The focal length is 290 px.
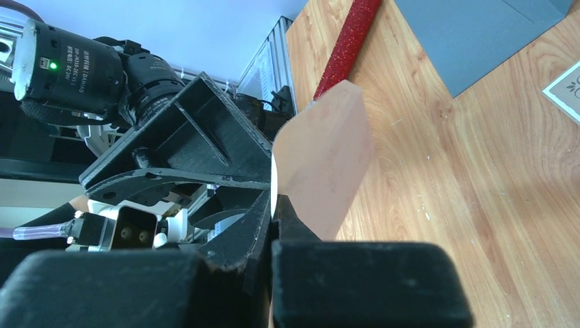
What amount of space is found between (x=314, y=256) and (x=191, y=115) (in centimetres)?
15.1

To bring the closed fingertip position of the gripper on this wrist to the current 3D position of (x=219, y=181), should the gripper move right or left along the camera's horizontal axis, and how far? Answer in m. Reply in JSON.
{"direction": "left", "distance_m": 0.030}

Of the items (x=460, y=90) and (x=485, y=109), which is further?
(x=460, y=90)

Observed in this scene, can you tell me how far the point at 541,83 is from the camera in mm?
267

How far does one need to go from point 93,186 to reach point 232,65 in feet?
2.55

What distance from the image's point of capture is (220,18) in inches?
28.97

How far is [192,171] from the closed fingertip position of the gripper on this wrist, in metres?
0.05

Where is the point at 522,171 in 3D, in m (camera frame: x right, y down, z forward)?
(0.220, 0.008, 0.271)

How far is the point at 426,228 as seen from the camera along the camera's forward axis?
1.130ft

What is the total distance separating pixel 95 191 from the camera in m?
0.17

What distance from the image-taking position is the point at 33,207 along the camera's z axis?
3.25 meters

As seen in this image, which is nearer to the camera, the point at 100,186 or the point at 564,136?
the point at 100,186

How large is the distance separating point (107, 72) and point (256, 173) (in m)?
0.15

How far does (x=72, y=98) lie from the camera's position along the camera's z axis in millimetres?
206

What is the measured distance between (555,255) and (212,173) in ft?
0.95

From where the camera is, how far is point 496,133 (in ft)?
0.96

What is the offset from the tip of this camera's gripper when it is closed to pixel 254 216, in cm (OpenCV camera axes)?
(-0.6, 0.2, -4.1)

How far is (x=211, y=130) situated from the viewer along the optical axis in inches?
6.64

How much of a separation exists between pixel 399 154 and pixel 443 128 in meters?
0.07

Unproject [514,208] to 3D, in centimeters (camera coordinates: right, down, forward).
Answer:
(21.3, 4.3, 27.2)

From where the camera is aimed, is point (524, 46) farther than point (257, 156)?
Yes

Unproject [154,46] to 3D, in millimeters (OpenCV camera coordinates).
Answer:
(-360, -314, 791)

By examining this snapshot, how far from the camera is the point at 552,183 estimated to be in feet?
0.82

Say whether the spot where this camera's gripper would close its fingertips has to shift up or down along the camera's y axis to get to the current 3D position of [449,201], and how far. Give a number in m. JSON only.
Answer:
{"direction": "down", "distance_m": 0.025}

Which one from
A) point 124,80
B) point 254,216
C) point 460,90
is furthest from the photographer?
point 460,90

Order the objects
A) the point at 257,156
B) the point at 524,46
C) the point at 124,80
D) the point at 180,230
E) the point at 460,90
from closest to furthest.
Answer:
the point at 257,156
the point at 124,80
the point at 524,46
the point at 460,90
the point at 180,230

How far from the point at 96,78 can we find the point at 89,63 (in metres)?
0.01
